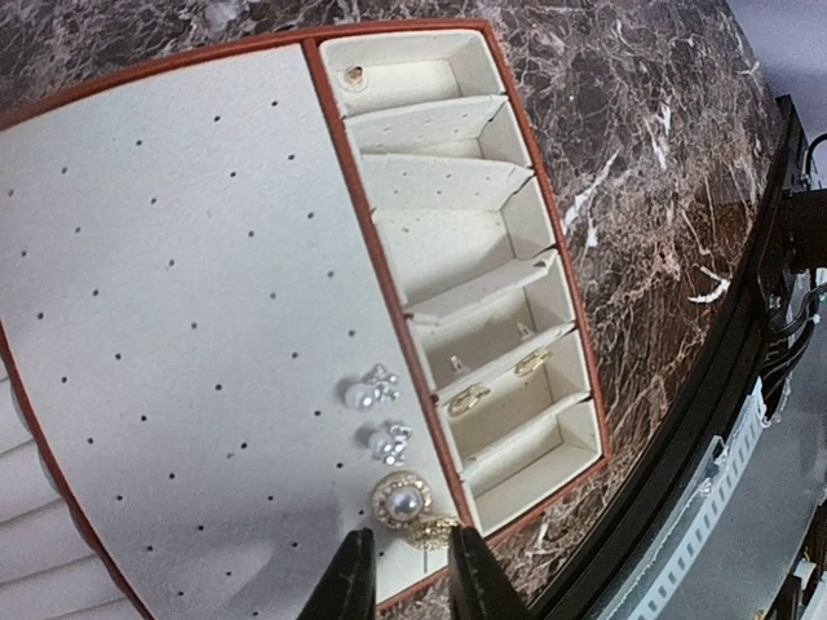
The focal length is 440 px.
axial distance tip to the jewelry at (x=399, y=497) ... 14 mm.
